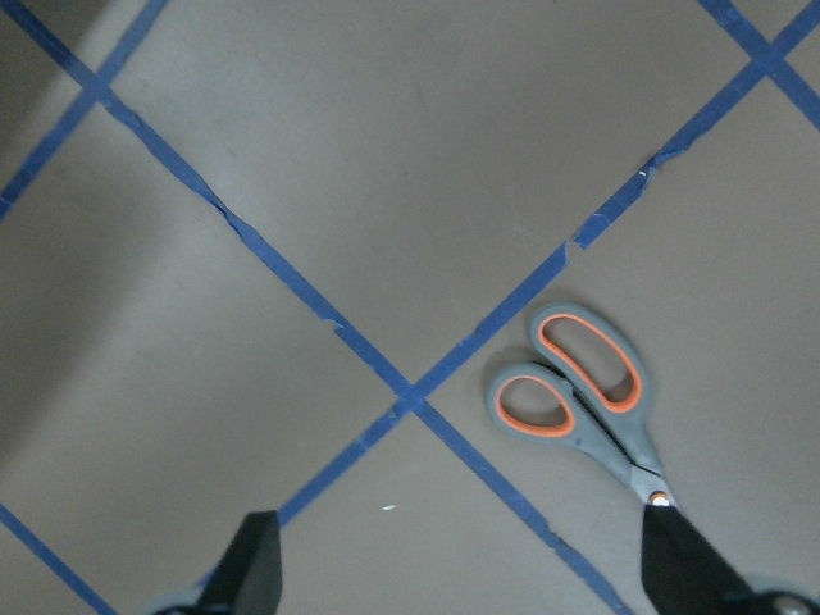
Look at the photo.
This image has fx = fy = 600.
Input: How far left/right must the TCP travel to sit in line with the scissors (cm)? Format: JSON Count right as positive.
Output: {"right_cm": 8.9}
Input: Along the approach direction, how far must the gripper still advance to reach the scissors (cm)? Format: JSON
Output: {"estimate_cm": 15.7}
